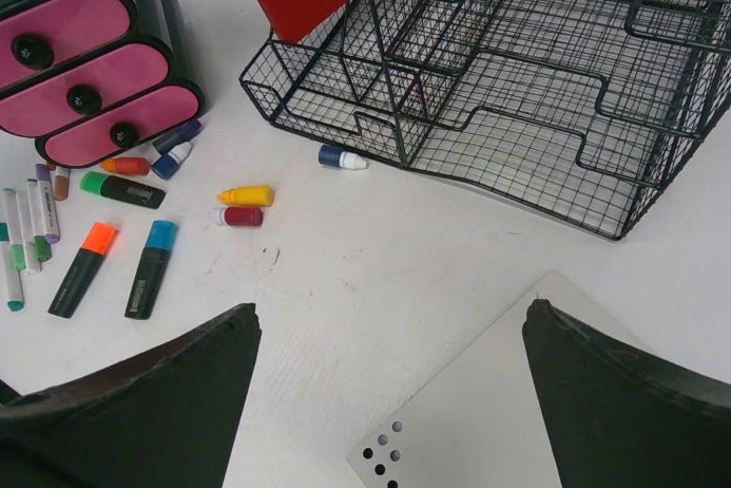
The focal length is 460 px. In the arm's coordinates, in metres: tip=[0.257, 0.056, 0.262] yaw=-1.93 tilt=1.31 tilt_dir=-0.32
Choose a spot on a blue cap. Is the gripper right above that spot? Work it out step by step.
Blue cap: pixel (162, 232)
Where the gripper would land: (447, 403)
Gap right in the picture: about -0.290 m
Gap up in the picture: about 0.178 m
Picture right, in the arm's axes = (cos(yaw), sin(yaw)) = (cos(-1.93), sin(-1.93)) = (-0.352, -0.936)
Picture up, in the arm's axes = (-sin(yaw), cos(yaw)) = (0.936, -0.352)
Move = gap right * picture right + gap up * picture up = -0.290 * (-0.352, -0.936) + 0.178 * (0.936, -0.352) = (0.269, 0.209) m
Target = tip + move = (0.257, 0.056) + (0.269, 0.209) = (0.526, 0.265) m
Length of the move = sqrt(0.269^2 + 0.209^2) = 0.341 m
Lined up (within 0.02 m)? 0.341 >= 0.02, so no
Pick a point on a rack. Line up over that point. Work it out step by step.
Rack: pixel (547, 100)
Where the gripper would land: (447, 403)
Gap right in the picture: about 0.122 m
Gap up in the picture: about 0.304 m
Picture right, in the arm's axes = (cos(yaw), sin(yaw)) = (cos(-1.93), sin(-1.93)) = (-0.352, -0.936)
Picture up, in the arm's axes = (-sin(yaw), cos(yaw)) = (0.936, -0.352)
Move = gap right * picture right + gap up * picture up = 0.122 * (-0.352, -0.936) + 0.304 * (0.936, -0.352) = (0.242, -0.221) m
Target = tip + move = (0.257, 0.056) + (0.242, -0.221) = (0.499, -0.165) m
Length of the move = sqrt(0.242^2 + (-0.221)^2) = 0.328 m
Lined up before moving (within 0.02 m)? 0.328 >= 0.02, so no
